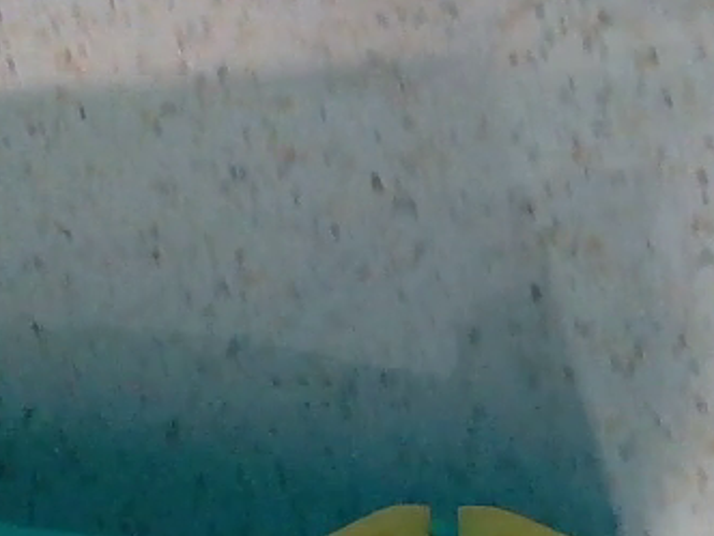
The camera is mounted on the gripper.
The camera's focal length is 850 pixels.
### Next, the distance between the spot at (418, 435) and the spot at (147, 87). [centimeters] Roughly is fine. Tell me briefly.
From the spot at (418, 435) to the spot at (147, 87) it is 9 centimetres.

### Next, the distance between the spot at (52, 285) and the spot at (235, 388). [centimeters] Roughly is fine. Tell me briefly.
From the spot at (52, 285) to the spot at (235, 388) it is 5 centimetres.

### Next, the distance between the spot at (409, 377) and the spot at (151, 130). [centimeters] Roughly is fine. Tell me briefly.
From the spot at (409, 377) to the spot at (151, 130) it is 8 centimetres.

